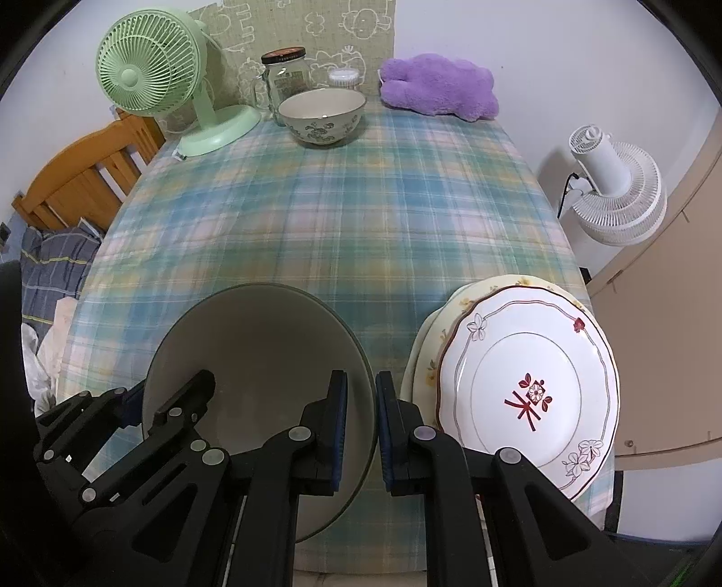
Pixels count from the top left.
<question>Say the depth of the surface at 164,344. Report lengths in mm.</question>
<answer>122 millimeters</answer>
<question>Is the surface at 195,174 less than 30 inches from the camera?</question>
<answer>yes</answer>
